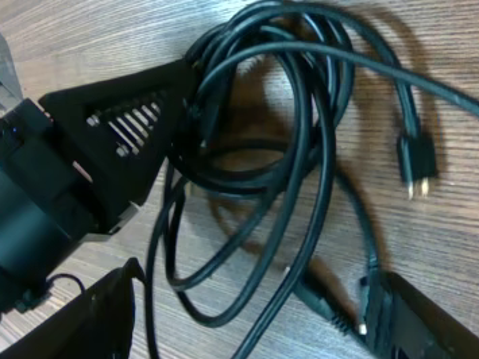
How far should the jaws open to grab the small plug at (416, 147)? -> About 1.5 centimeters.
